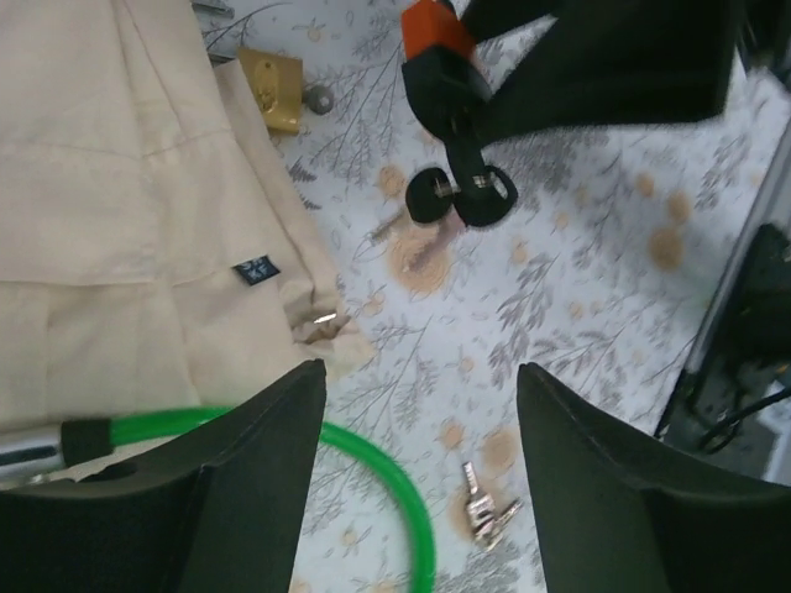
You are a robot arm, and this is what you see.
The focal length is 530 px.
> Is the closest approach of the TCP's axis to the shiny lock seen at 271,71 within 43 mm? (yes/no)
No.
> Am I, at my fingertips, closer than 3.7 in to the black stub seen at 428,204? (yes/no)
Yes.
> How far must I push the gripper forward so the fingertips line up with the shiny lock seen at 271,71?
Around 8.9 in to go.
